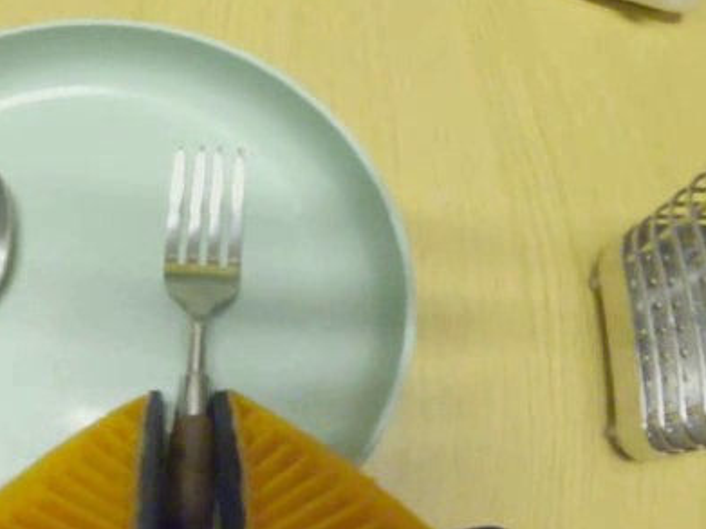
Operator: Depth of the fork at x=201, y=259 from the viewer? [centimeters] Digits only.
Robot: 16.7
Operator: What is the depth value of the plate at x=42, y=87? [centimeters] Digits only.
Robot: 17.7
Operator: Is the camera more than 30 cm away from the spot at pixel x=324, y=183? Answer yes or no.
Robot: no
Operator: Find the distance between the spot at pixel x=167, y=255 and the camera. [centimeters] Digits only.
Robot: 16.5
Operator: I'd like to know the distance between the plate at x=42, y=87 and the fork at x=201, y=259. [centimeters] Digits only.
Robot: 9.6
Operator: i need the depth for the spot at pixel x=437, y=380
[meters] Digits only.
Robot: 0.176
